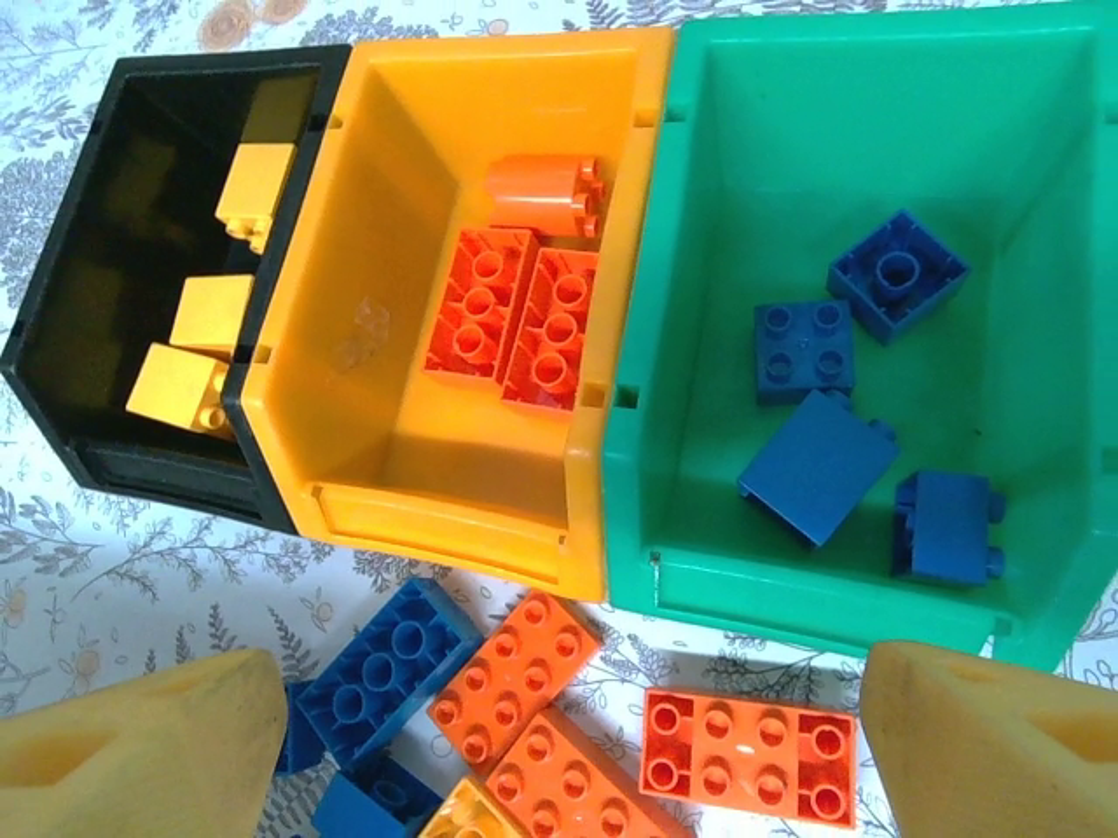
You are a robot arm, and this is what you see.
1. Would the blue brick at (898, 274) fit inside a box that only just holds the yellow-orange bin at (393, 458)?
Options: yes | no
yes
2. A crop window starts centred on the image; to bring it closer to the blue brick at (898, 274), should it slide right or left?
Options: left | right
right
3. If a label said the blue brick at (898, 274) is shorter than the yellow-orange bin at (393, 458), would the label be inaccurate?
Options: yes | no
no
4. To drag the blue brick at (898, 274) toward the middle of the image, which side of it do you hold, left or right?
Options: right | left
left
